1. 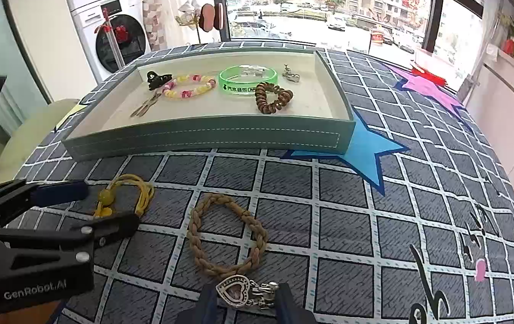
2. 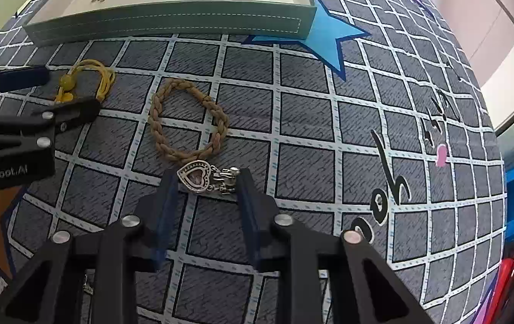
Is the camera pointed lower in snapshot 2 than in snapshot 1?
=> yes
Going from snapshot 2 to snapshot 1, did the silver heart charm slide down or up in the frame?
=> down
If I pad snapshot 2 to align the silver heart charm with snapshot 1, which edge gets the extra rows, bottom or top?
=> top
